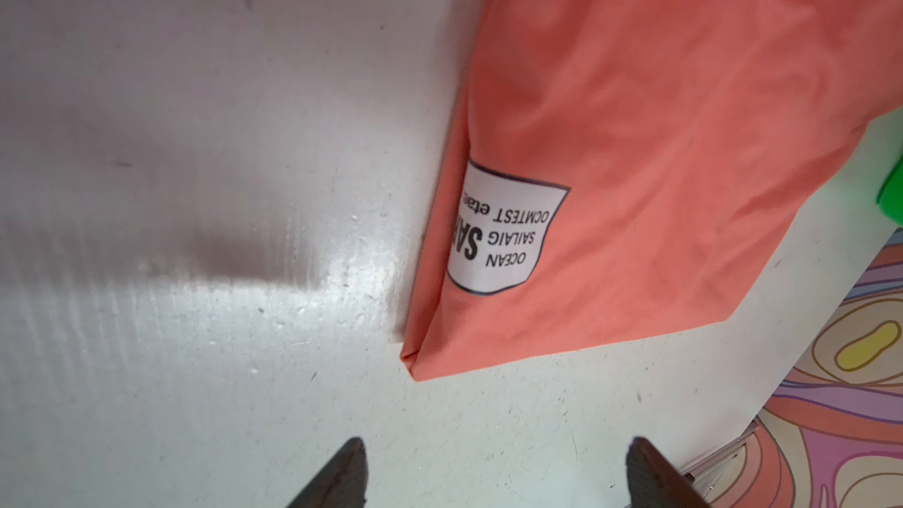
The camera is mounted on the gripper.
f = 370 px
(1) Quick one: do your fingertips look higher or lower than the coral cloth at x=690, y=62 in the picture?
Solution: The fingertips are lower in the picture.
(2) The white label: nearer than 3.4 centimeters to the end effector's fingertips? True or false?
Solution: false
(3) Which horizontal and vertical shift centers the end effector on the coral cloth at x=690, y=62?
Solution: The alignment correction needed for the coral cloth at x=690, y=62 in the gripper's own frame is 6.6 centimeters to the right and 8.5 centimeters up.
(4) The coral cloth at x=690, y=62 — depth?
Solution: The camera is separated from the coral cloth at x=690, y=62 by 12.3 centimeters.
